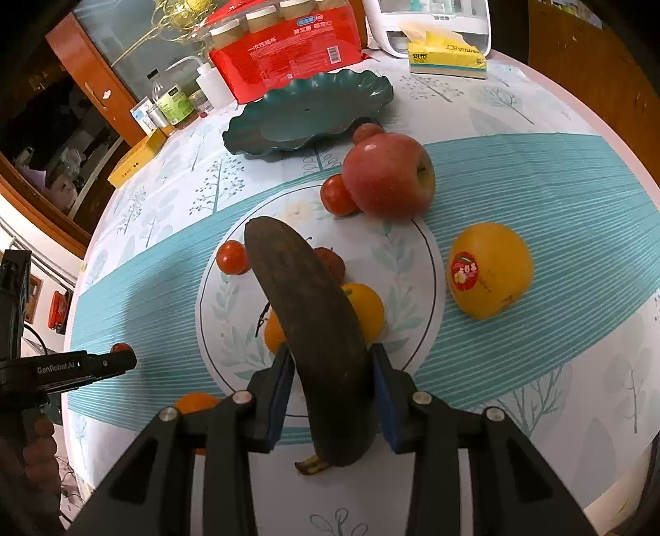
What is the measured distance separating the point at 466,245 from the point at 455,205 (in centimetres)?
7.7

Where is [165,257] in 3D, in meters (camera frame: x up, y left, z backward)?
(0.031, 0.194, -0.249)

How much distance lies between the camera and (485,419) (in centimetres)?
6.3

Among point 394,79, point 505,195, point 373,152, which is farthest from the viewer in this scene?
point 394,79

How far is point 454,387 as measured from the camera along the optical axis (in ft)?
0.42

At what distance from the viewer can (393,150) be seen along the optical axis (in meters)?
0.13

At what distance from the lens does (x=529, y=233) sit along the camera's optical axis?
149 millimetres

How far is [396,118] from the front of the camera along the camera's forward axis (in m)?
0.24

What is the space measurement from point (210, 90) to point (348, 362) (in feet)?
2.05

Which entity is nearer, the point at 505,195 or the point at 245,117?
the point at 505,195

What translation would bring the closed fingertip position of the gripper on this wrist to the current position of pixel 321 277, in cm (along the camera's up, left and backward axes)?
(3.9, 0.5, 1.9)

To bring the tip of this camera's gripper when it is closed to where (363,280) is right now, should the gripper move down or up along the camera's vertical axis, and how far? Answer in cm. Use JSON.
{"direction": "up", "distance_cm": 3.9}

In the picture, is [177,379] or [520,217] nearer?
[520,217]

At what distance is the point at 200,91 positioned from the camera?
41.4cm

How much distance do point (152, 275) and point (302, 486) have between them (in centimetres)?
26.7

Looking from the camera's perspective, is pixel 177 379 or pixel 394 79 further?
pixel 394 79

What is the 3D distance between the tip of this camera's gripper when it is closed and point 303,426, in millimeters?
57

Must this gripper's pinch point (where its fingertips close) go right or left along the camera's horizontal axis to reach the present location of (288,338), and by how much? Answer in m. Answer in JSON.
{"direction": "left", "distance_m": 0.019}

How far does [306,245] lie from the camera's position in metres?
0.12

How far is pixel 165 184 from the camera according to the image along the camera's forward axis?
34.0cm

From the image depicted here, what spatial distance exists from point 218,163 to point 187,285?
19.3 cm

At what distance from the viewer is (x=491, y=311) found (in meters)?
0.12

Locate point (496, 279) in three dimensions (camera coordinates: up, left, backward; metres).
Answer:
(0.002, -0.082, -0.105)

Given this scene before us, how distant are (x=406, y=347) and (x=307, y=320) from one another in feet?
0.24

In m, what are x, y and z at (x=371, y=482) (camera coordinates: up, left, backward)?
(-0.118, -0.024, -0.115)

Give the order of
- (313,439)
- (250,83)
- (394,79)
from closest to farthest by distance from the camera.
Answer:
(313,439) < (394,79) < (250,83)

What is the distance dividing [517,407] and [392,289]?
4.57 inches
